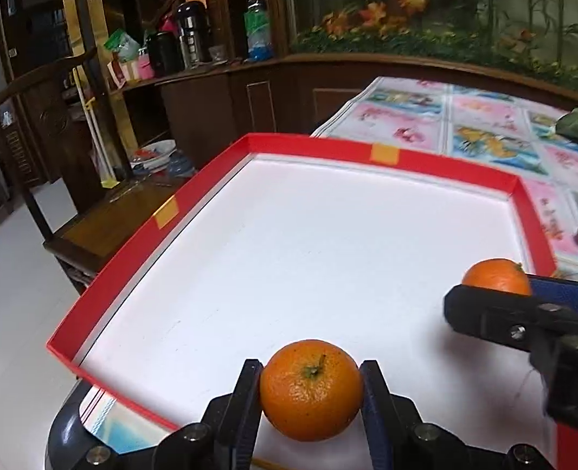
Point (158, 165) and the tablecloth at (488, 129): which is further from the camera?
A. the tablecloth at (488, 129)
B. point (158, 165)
B. point (158, 165)
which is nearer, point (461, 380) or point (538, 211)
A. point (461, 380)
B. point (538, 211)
A. point (461, 380)
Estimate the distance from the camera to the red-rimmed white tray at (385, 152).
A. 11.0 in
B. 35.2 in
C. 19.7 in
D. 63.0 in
A. 11.0 in
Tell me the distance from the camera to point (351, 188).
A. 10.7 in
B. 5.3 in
A. 10.7 in
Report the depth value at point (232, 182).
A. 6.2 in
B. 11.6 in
B. 11.6 in
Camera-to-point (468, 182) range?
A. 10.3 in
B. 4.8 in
A. 10.3 in
